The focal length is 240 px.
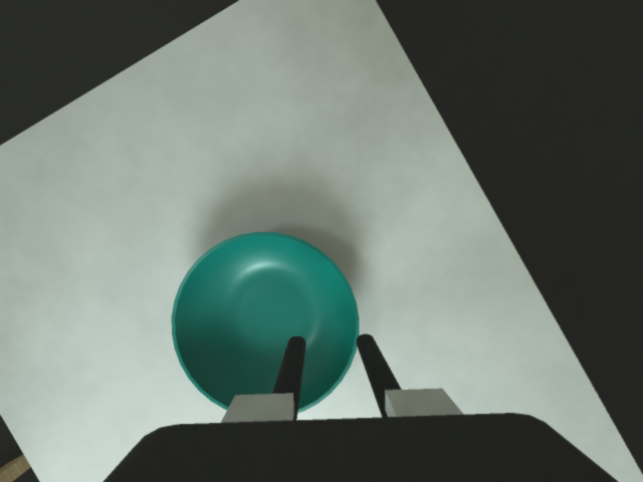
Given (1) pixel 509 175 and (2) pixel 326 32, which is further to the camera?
(1) pixel 509 175

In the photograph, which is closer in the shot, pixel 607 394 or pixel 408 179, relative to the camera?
pixel 408 179

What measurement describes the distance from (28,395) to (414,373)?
0.390 meters

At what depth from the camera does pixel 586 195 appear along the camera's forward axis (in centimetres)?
85.2

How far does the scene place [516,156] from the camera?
33.62 inches

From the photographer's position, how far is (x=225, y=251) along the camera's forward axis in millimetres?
207

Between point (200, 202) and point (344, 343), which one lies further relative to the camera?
point (200, 202)

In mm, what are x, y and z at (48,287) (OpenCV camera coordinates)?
(-274, 47, 240)

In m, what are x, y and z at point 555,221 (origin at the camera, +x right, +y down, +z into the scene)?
(0.837, -0.070, 0.856)

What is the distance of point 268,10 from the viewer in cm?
23.0

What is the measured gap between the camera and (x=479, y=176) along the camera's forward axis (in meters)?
0.858

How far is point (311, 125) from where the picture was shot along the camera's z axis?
0.761 ft

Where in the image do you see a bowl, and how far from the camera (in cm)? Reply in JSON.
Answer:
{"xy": [259, 316], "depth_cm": 23.3}

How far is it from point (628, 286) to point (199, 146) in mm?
1392

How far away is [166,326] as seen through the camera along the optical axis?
0.239 meters

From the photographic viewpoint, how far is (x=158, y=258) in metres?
0.237

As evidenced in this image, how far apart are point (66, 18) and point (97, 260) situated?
1.266m

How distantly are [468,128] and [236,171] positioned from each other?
93.3 cm
